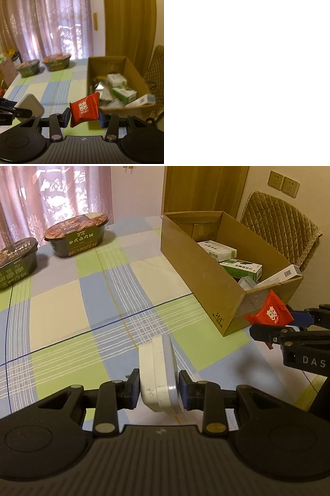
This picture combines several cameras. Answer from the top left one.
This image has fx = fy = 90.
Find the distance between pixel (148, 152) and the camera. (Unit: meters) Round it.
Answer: About 0.03 meters from the camera.
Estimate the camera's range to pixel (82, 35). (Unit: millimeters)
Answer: Somewhere near 1406 millimeters.
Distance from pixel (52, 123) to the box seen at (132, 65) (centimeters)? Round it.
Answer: ~42 centimeters
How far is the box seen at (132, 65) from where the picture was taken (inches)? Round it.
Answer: I'd say 15 inches.
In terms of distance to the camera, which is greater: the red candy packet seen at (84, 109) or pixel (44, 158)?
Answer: The red candy packet seen at (84, 109) sits farther back.
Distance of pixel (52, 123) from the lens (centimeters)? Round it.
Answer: 8 centimeters.
